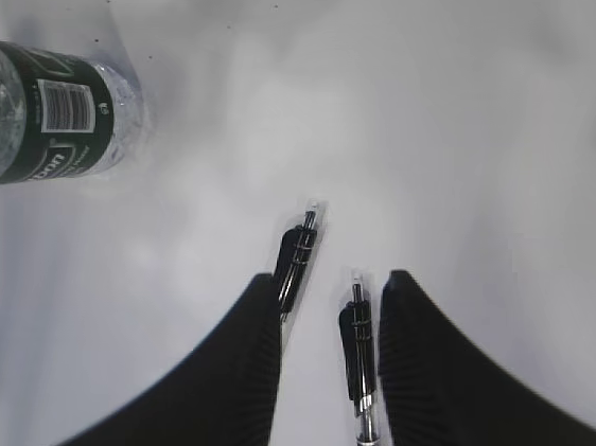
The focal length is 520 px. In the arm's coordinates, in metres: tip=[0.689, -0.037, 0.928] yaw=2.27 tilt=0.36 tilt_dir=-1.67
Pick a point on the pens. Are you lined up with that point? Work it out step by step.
Pens: at (296, 251)
Spot straight below the gripper: (391, 185)
Gap right in the picture ≈ -0.044 m
Gap up in the picture ≈ -0.032 m
Picture right, in the arm's axes = (cos(yaw), sin(yaw)) = (cos(2.27), sin(2.27)) = (-0.644, 0.765)
Picture up, in the arm's axes = (-sin(yaw), cos(yaw)) = (-0.765, -0.644)
Move = gap right × picture right + gap up × picture up = -0.044 × (-0.644, 0.765) + (-0.032) × (-0.765, -0.644) = (0.053, -0.013) m
Target = tip + move = (0.689, -0.037) + (0.053, -0.013) = (0.742, -0.050) m
Distance to move = √(0.053² + (-0.013)²) = 0.055 m
Lined up (within 0.02 m)? 0.055 ≥ 0.02, so no
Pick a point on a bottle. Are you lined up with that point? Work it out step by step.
Bottle: at (54, 112)
Spot straight below the gripper: (391, 185)
Gap right in the picture ≈ -0.129 m
Gap up in the picture ≈ 0.036 m
Picture right, in the arm's axes = (cos(yaw), sin(yaw)) = (cos(2.27), sin(2.27)) = (-0.644, 0.765)
Picture up, in the arm's axes = (-sin(yaw), cos(yaw)) = (-0.765, -0.644)
Move = gap right × picture right + gap up × picture up = -0.129 × (-0.644, 0.765) + 0.036 × (-0.765, -0.644) = (0.056, -0.122) m
Target = tip + move = (0.689, -0.037) + (0.056, -0.122) = (0.745, -0.159) m
Distance to move = √(0.056² + (-0.122)²) = 0.134 m
Lined up (within 0.02 m)? 0.134 ≥ 0.02, so no
